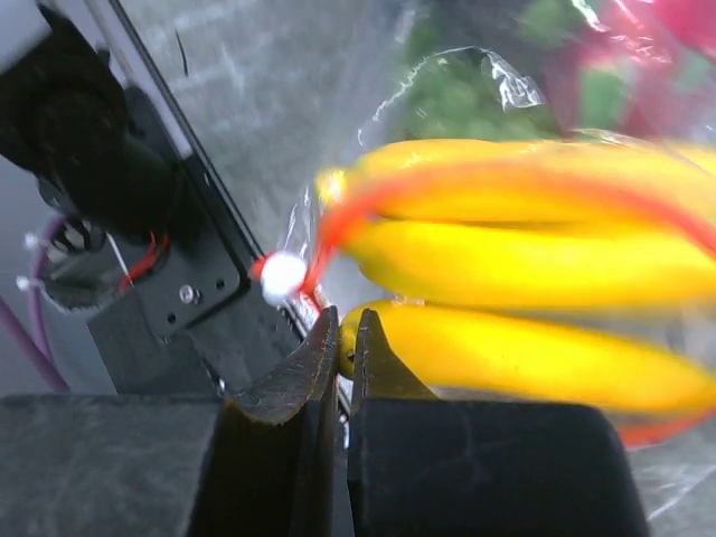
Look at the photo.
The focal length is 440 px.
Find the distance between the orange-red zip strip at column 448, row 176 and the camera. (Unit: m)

0.178 metres

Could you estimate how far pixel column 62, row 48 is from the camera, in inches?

7.5 inches

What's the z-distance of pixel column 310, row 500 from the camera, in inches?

2.6 inches

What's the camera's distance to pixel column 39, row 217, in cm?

34.7 centimetres

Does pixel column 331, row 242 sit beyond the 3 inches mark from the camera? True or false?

True

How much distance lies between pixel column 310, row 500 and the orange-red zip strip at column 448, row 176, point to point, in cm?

14.0 centimetres

